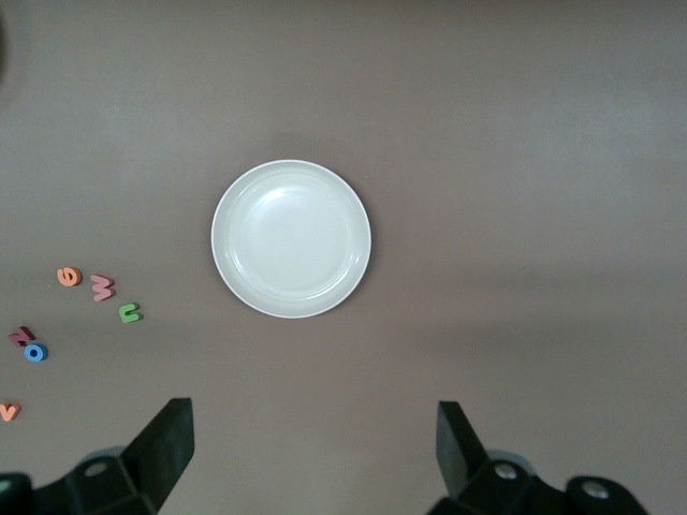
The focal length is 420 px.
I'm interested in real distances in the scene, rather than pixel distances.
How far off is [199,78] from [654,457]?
0.808m

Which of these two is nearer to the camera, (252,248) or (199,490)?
(252,248)

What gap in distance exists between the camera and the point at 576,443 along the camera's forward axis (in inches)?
23.14

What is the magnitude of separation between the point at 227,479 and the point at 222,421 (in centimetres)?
9.4

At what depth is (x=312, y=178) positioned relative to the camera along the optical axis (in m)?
0.517

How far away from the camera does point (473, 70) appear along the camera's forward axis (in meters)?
0.506

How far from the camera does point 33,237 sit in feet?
1.789

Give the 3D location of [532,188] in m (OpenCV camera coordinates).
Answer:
(0.239, -0.091, 0.529)

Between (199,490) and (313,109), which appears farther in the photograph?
(199,490)

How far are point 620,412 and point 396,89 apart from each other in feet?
1.771

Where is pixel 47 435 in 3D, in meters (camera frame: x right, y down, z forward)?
(-0.433, 0.255, 0.597)

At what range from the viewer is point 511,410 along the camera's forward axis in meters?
0.581

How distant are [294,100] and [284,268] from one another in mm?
212

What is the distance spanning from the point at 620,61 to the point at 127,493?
0.635 metres

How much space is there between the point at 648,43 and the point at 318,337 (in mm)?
551

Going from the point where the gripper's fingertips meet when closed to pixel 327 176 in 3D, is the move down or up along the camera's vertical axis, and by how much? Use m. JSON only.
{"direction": "up", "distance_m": 0.161}

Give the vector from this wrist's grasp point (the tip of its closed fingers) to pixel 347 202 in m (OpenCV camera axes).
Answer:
(0.012, -0.131, 0.355)

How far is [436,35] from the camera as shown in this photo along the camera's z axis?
50.0 centimetres

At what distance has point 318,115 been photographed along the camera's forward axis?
517 mm

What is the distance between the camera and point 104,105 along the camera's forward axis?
516 millimetres

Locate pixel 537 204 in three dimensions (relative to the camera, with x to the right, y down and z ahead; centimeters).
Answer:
(24.6, -7.1, 53.2)

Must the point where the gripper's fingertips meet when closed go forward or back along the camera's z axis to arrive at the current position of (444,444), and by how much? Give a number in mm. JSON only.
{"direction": "back", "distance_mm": 27}

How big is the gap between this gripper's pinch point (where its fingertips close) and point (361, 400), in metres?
0.440

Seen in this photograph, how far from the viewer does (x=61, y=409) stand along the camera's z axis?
1.933 feet
